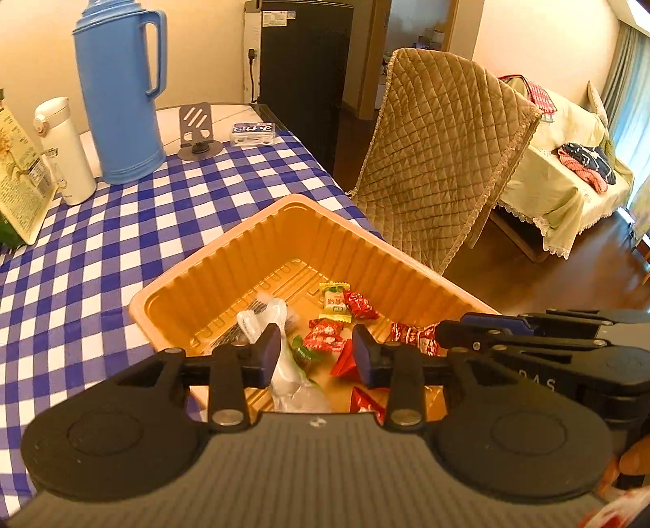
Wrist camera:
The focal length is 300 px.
<question>What is the distance between the camera and the surface at (279, 85)? Report lengths in centimeters. Tell me briefly.</question>
<answer>Approximately 83.4cm.</answer>
<question>Is the surface at (347, 325) nearer the camera than the surface at (250, 133), or is it the reverse? Tell me briefly.</question>
<answer>Pretty sure it's the surface at (347, 325).</answer>
<question>Quick one: the surface at (302, 57) or the surface at (220, 306), which is farther out from the camera? Tell me briefly.</question>
<answer>The more distant is the surface at (302, 57).</answer>
